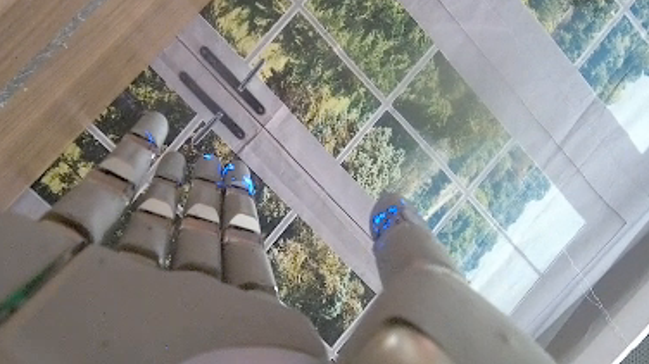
### Based on this photo, what's the distance between the spot at pixel (x=627, y=118) and the spot at pixel (x=290, y=287) (millimetres)? Digits only.
627

### Between the spot at pixel (x=28, y=164) and the spot at pixel (x=290, y=287), which is at greater depth?
spot at pixel (x=290, y=287)

### what depth is the spot at pixel (x=627, y=118) at
I need it in millimetres. Digits only.
752

### Could you work out the distance between the spot at pixel (x=529, y=256) and the spot at pixel (x=629, y=156) (millimetres)? Digits only.
235

### What is the distance between the camera and the spot at pixel (x=632, y=137) (millimetres)? Digits only.
759

### Range to the spot at pixel (x=629, y=156) (millimetres)? Digits only.
761

